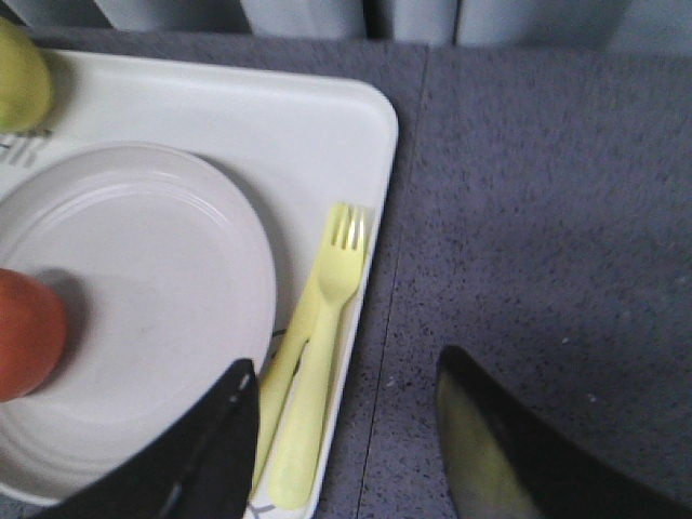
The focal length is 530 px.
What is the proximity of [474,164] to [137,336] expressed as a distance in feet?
0.685

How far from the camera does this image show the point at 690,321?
258 mm

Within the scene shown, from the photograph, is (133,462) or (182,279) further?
(182,279)

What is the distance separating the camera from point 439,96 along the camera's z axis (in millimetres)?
316

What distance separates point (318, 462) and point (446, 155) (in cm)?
17.7

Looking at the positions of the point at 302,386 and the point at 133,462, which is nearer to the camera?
the point at 133,462

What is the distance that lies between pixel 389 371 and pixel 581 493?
0.682 feet

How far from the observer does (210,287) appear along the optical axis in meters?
0.296

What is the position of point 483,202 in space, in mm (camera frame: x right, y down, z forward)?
(77, -24, 292)

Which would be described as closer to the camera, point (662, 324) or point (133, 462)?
point (133, 462)

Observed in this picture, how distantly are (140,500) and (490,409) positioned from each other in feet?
0.174

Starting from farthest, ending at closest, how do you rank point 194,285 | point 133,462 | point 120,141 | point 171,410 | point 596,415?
1. point 120,141
2. point 194,285
3. point 171,410
4. point 596,415
5. point 133,462

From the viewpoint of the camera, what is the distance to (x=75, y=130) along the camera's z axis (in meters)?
0.342

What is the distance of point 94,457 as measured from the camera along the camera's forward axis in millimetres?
275

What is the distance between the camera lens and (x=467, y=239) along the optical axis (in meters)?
0.286

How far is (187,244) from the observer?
12.06 inches

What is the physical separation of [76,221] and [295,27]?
0.182m

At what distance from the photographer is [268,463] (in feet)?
0.840

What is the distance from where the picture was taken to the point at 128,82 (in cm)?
34.8

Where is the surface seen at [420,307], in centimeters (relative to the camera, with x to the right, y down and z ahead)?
(4.0, 3.2, 27.8)

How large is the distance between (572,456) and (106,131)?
0.337 m

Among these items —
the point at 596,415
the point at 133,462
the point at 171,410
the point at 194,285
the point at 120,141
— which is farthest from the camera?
the point at 120,141

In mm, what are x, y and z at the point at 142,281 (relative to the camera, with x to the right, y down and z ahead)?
(-114, 20, 303)
